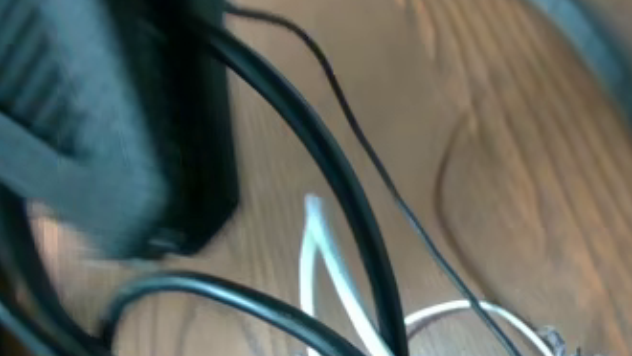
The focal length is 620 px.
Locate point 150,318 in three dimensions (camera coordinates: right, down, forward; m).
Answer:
(-0.112, 0.098, 0.451)

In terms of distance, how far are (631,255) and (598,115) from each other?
92 millimetres

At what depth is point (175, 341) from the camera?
431 mm

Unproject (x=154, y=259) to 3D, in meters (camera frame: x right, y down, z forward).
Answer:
(-0.022, 0.012, 0.093)

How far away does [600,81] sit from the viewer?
368 mm

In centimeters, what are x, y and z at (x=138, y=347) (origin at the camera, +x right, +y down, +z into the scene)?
(-11.8, 11.6, 44.4)

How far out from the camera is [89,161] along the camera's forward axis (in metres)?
0.091

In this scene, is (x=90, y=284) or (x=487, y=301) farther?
(x=90, y=284)

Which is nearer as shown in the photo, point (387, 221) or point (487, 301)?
point (487, 301)

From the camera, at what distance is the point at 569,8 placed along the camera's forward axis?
404mm

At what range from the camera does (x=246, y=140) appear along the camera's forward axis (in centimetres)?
48.7

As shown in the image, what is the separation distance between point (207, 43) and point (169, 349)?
362 mm

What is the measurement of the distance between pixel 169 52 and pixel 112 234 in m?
0.029

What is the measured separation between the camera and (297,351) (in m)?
0.383

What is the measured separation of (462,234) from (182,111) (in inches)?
11.53

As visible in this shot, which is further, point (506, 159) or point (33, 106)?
point (506, 159)

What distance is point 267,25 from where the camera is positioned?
1.764 ft

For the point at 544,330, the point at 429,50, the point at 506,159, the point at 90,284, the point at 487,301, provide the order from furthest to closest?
the point at 90,284 > the point at 429,50 > the point at 506,159 > the point at 487,301 > the point at 544,330

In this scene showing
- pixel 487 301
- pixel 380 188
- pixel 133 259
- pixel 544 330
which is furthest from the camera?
pixel 380 188

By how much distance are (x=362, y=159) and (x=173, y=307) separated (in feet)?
0.542

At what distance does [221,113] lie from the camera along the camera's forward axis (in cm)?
10.0

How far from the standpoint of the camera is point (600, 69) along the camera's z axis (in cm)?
37.2

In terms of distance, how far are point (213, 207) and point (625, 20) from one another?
37.1cm
